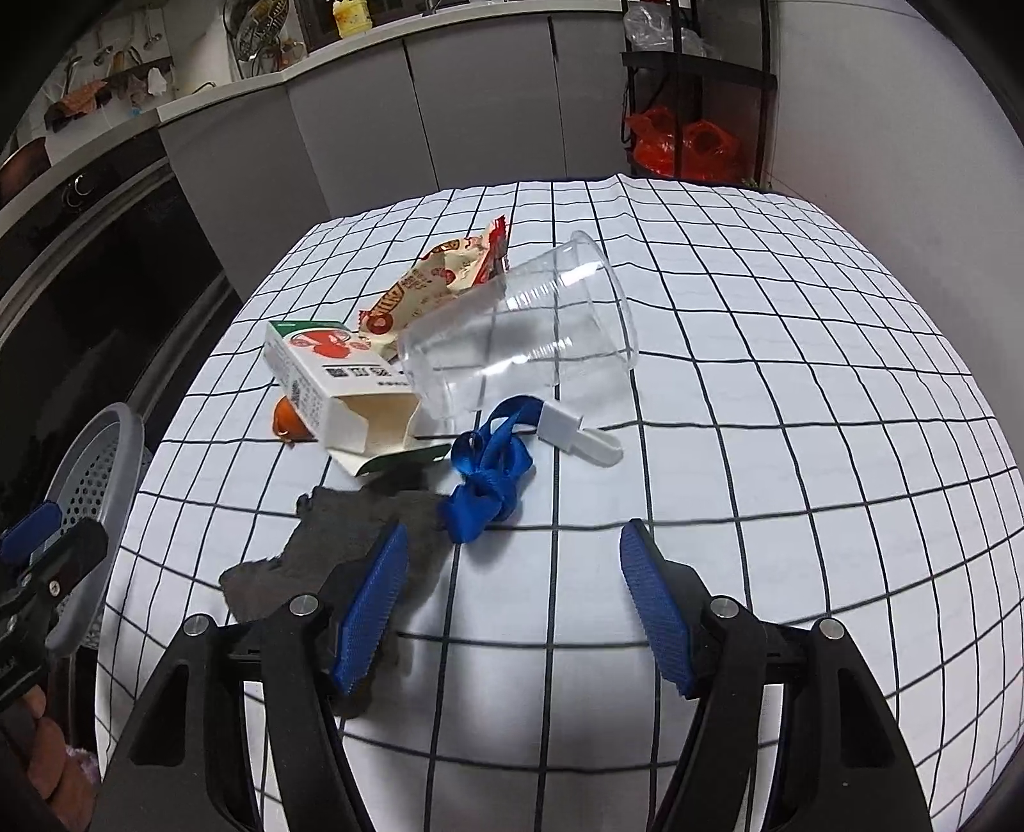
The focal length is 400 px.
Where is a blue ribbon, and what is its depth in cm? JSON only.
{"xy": [486, 474], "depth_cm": 15.0}
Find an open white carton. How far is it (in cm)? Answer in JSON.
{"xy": [333, 384], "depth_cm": 15.0}
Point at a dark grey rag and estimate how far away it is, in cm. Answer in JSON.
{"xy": [345, 532], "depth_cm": 14.9}
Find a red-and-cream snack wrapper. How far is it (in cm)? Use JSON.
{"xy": [441, 282], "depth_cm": 19.2}
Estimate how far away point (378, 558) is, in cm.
9.4
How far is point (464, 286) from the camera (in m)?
0.17
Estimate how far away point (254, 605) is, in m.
0.12
